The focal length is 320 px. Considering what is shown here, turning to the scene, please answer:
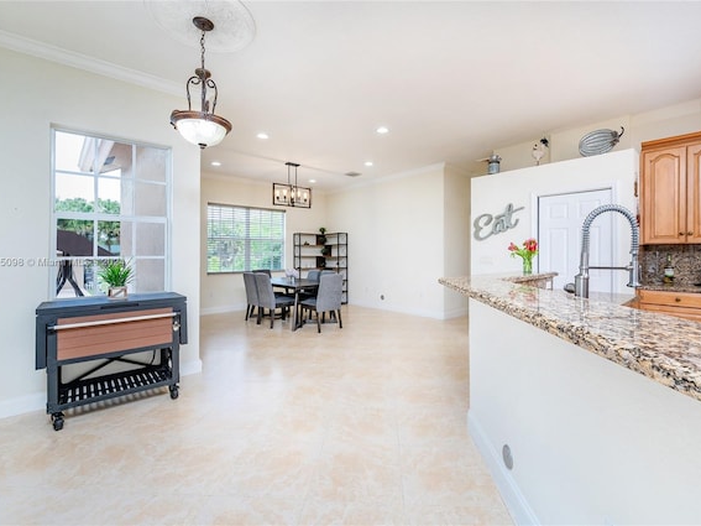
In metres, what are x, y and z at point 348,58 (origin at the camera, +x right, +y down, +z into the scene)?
(-0.01, -1.69, 2.65)

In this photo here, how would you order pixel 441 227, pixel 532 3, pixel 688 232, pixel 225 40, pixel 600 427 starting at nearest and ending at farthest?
pixel 600 427 → pixel 532 3 → pixel 225 40 → pixel 688 232 → pixel 441 227

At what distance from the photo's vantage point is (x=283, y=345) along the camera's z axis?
4288 millimetres

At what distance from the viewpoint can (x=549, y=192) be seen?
3.83 metres

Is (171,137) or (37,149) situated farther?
(171,137)

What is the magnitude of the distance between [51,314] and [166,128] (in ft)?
6.13

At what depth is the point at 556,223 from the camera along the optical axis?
3.83m

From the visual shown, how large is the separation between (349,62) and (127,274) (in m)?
2.62

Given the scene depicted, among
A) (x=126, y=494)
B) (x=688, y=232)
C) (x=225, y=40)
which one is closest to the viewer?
(x=126, y=494)

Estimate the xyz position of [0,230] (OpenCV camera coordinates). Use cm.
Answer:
(-261, -24, 249)

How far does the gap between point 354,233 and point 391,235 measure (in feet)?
3.78

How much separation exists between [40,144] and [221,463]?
281 centimetres

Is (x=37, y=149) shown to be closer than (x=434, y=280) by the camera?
Yes

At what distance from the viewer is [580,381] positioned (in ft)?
3.30

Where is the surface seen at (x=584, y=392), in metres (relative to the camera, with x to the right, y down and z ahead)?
(0.74, 0.41, 0.98)

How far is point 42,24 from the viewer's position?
2.36 metres

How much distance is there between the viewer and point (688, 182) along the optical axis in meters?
2.93

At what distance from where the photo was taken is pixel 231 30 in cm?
231

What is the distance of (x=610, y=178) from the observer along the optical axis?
335 centimetres

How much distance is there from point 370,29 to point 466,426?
293 centimetres

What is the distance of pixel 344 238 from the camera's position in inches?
311

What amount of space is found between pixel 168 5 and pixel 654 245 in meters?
4.85

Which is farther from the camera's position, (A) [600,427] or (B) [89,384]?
(B) [89,384]
